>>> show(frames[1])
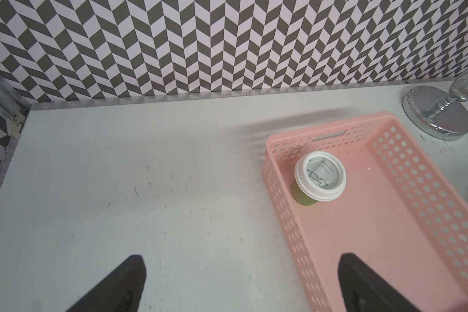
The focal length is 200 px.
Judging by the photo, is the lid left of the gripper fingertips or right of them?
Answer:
right
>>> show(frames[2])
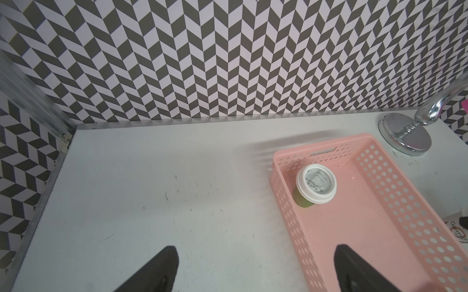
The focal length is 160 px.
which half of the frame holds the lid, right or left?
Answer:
right
